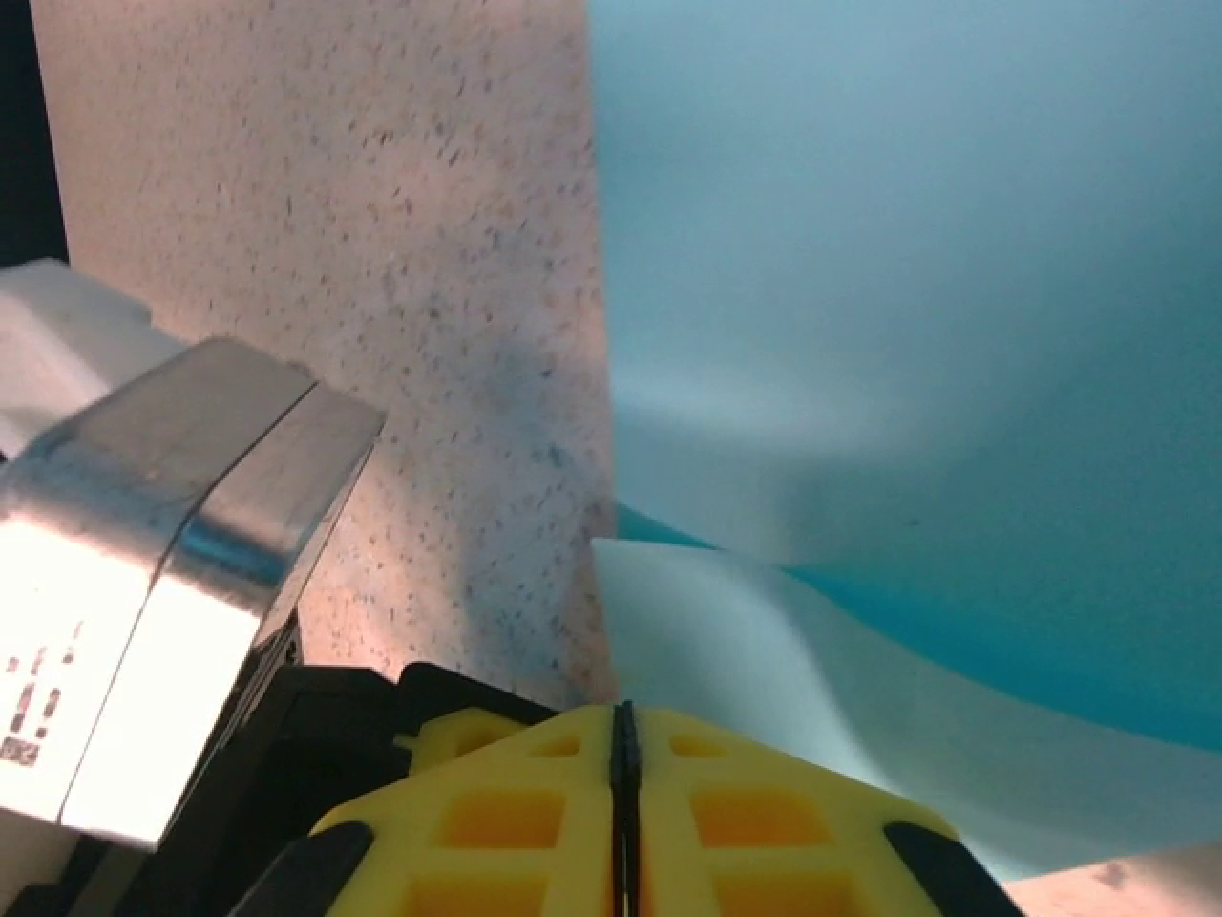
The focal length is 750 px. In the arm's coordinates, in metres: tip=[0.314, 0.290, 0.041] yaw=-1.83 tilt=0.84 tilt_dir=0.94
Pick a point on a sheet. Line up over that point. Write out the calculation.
Sheet: at (917, 287)
Going straight down, the gripper lands at: (778, 661)
Gap right in the picture ~ 0.019 m
Gap up in the picture ~ 0.056 m
Picture right, in the arm's axes = (cos(yaw), sin(yaw)) = (cos(-1.83), sin(-1.83)) = (-0.256, -0.967)
Picture up, in the arm's axes = (-sin(yaw), cos(yaw)) = (0.967, -0.256)
Move = gap right * picture right + gap up * picture up = 0.019 * (-0.256, -0.967) + 0.056 * (0.967, -0.256) = (0.049, -0.033) m
Goal = tip + move = (0.314, 0.290) + (0.049, -0.033) = (0.363, 0.257) m
Distance to move = sqrt(0.049**2 + (-0.033)**2) = 0.059 m
Lined up before the move (within 0.02 m)? 0.059 >= 0.02, so no
